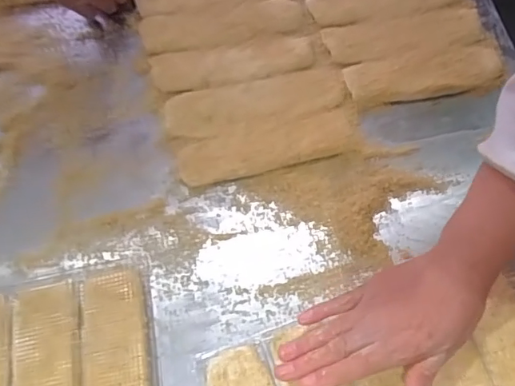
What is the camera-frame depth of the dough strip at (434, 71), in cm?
58.9
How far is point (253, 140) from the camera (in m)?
0.544
